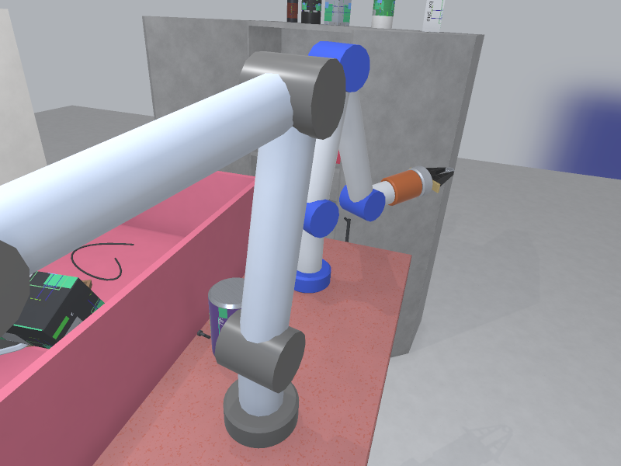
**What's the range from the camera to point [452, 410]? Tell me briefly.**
Point [452, 410] sits 156.7 cm from the camera.

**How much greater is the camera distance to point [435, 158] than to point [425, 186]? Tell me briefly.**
Relative to point [425, 186], point [435, 158] is further back by 44.9 cm.

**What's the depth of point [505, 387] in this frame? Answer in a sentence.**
From the viewpoint of this photo, point [505, 387] is 167.8 cm away.

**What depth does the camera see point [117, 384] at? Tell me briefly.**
The scene depth at point [117, 384] is 49.0 cm.

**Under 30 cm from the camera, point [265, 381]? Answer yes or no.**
no

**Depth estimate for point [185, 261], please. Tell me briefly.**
Along the camera's viewing axis, point [185, 261] is 59.5 cm out.

